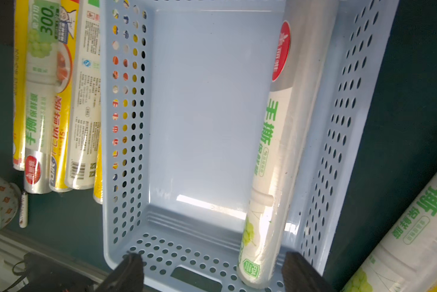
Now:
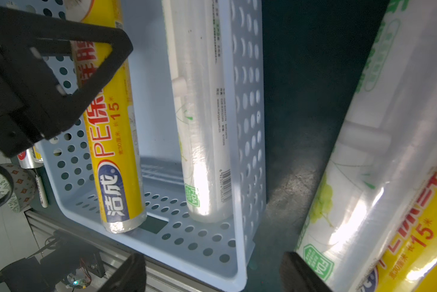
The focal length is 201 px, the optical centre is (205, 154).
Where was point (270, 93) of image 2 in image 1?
hidden
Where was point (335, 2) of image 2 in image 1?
[383, 172]
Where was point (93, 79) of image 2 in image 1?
moved
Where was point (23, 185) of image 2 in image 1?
[9, 204]
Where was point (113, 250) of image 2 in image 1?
hidden
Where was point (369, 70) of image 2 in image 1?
[406, 231]
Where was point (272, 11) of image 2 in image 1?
hidden
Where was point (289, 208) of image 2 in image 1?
hidden
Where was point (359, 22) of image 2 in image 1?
[393, 188]
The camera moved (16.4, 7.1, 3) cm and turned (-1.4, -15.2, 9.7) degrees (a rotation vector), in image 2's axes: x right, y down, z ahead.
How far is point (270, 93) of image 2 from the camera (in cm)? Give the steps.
In image 1: hidden, so can't triangulate
Depth by eye ≈ 17.1 cm
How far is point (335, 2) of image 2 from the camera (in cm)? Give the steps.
In image 1: (383, 172)
Lens distortion: small, but non-square pixels can throw off triangulation
Depth by eye ≈ 13.4 cm
